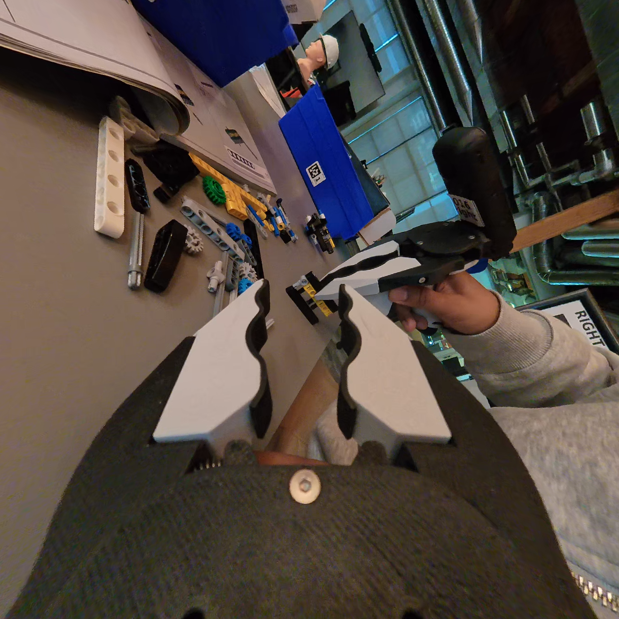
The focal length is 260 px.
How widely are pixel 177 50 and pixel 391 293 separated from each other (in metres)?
0.301

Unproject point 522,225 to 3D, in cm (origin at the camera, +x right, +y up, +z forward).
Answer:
(296.2, 116.8, 361.2)

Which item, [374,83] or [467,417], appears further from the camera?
[374,83]

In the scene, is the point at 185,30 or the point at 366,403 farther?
the point at 185,30

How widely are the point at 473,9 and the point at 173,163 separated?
16.685 ft

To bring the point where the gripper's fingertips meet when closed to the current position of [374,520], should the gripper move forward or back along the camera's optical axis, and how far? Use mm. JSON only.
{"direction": "back", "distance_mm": 107}

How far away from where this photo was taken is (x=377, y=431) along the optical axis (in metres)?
0.067

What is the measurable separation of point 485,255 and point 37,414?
0.315m

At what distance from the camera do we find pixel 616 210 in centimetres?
220.1

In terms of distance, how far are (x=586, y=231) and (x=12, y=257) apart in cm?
361.2

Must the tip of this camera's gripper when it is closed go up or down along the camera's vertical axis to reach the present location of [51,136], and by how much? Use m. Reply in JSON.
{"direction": "up", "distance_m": 0.058}

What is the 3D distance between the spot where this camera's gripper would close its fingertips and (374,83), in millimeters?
6479

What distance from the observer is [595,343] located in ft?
2.115

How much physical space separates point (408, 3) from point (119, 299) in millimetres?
6937

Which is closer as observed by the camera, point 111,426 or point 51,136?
point 111,426

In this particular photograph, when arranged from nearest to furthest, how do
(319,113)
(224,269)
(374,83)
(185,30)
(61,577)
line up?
(61,577) → (224,269) → (185,30) → (319,113) → (374,83)

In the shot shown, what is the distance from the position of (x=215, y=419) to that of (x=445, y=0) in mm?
5967

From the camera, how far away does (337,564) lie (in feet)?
0.135

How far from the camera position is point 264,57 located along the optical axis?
288 mm

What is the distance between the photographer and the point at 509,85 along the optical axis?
3378 millimetres

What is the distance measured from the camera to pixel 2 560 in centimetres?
6.1

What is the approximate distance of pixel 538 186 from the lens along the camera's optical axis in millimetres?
3435

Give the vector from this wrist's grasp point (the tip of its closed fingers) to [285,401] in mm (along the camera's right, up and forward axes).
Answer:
(-17, -81, 35)

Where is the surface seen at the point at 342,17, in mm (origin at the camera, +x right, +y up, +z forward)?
(594, 5296, 4717)

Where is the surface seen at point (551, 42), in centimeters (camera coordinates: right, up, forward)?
(252.8, 279.1, 271.7)

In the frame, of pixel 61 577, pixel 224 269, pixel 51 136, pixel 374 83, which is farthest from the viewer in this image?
pixel 374 83

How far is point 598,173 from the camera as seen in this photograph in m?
2.262
